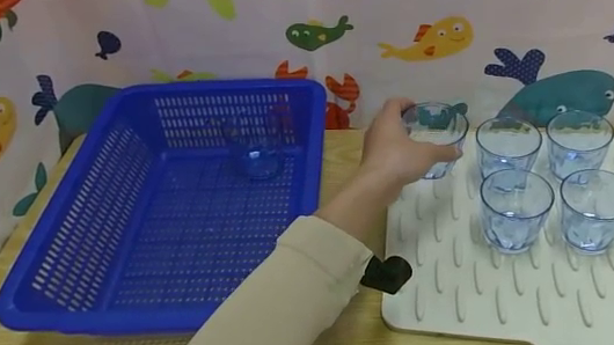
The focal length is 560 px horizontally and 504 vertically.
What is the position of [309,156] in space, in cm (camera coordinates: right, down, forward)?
(0.4, -1.9, 60.7)

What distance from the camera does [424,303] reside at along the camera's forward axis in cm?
56.8

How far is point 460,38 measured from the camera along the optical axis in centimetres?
64.0

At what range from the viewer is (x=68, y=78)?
0.754 metres

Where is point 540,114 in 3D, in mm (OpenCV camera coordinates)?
(307, -84, 706)

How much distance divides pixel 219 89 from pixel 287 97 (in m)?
0.085

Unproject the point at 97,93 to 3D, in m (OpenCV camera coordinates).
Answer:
(-0.275, -0.119, 0.780)

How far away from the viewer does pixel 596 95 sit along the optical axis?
27.22 inches

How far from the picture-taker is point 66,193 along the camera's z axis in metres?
0.616

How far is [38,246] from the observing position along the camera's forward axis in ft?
1.860

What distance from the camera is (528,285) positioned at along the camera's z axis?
0.562 m

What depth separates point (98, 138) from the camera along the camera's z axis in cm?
67.5

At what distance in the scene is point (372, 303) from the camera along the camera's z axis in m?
0.584
